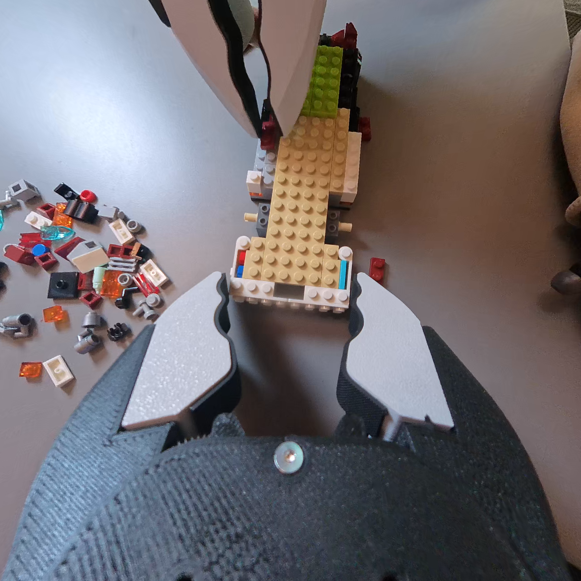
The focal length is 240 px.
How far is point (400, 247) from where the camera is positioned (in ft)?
0.505

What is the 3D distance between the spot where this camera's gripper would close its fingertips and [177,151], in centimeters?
11.8

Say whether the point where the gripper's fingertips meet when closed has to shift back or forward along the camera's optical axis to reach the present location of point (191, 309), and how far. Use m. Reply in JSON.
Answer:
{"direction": "back", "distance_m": 0.048}

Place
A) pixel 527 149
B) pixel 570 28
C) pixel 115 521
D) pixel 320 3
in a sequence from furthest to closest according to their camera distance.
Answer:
pixel 570 28, pixel 527 149, pixel 320 3, pixel 115 521

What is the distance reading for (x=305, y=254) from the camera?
0.436ft

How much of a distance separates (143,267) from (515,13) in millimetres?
328

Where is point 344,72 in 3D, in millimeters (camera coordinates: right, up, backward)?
(35, 139, -155)

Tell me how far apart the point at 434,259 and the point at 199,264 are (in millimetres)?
147

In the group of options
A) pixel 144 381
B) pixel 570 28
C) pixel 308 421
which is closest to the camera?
pixel 144 381

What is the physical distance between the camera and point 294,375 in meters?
0.140

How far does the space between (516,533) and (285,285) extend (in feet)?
0.365

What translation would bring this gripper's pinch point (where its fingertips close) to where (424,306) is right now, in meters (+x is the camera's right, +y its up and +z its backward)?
(0.081, -0.019, -0.003)

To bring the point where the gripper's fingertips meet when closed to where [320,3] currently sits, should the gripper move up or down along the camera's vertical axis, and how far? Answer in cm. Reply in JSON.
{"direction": "up", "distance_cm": 10.1}

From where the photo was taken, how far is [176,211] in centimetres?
15.9

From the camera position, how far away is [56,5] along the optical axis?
0.190 meters

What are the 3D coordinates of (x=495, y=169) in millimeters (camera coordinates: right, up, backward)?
(137, 81, -163)

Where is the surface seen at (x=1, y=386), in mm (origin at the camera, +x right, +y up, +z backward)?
(-166, -55, -140)

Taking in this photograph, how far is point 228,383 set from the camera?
2.75 inches

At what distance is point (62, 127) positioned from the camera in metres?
0.170

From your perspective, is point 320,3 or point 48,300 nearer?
point 320,3

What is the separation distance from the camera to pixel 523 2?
18.7 centimetres

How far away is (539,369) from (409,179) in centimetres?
13.7

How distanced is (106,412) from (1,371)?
14.7 cm

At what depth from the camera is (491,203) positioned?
15.8 cm

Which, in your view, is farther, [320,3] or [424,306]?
[424,306]

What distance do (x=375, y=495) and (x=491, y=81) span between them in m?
0.262

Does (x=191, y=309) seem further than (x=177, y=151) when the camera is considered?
No
